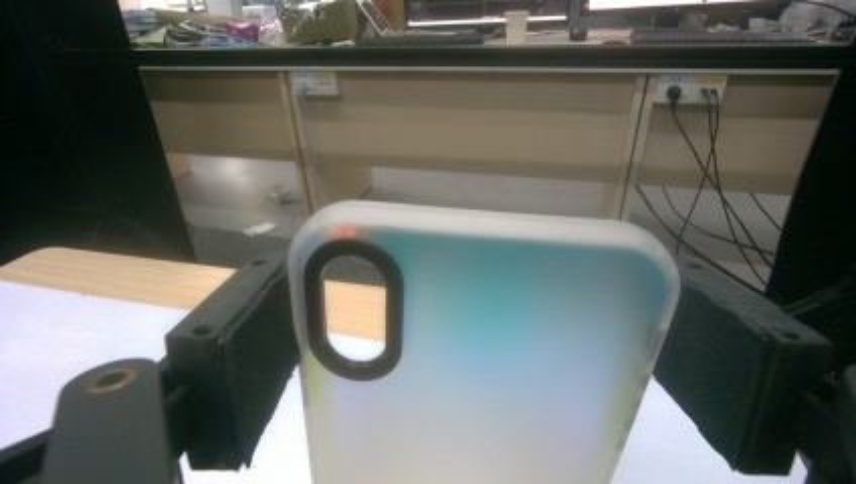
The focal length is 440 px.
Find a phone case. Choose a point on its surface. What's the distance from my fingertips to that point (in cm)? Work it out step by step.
Where the fingertips would meet: pixel (462, 268), depth ≈ 11.2 cm
Phone case: pixel (485, 353), depth ≈ 8.2 cm
Forward = object depth - fingertip depth = 8.2 - 11.2 = -3.0 cm
Right of the fingertips ≈ 0.2 cm
Down from the fingertips ≈ 1.4 cm
Total distance = √(forward² + right² + down²) = √((-3.0)² + 0.2² + 1.4²) = 3.3 cm
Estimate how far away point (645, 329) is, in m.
0.078
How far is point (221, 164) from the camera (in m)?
2.732
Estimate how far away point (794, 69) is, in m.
0.879
